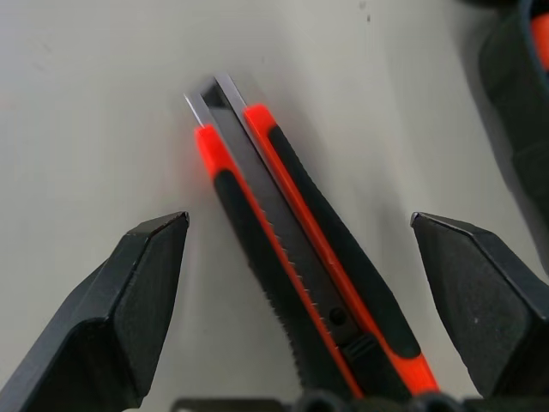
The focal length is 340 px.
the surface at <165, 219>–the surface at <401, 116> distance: 9.8 cm
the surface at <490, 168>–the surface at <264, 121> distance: 9.5 cm
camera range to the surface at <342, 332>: 9.5 cm
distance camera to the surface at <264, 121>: 11.4 cm
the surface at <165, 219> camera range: 9.0 cm
